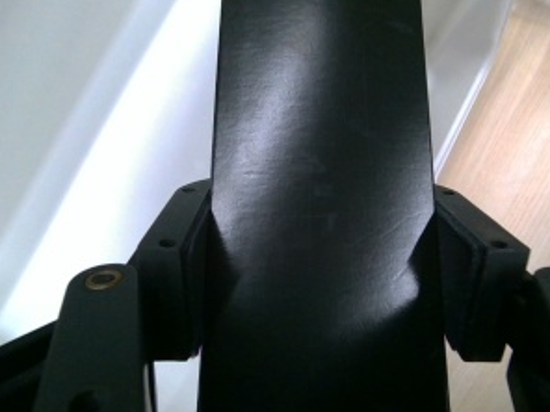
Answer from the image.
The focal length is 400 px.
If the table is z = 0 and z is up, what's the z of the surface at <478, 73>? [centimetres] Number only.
2.5

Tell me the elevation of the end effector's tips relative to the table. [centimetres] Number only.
11.1

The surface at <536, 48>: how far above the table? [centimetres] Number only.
0.0

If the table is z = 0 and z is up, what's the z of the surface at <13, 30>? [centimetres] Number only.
5.9

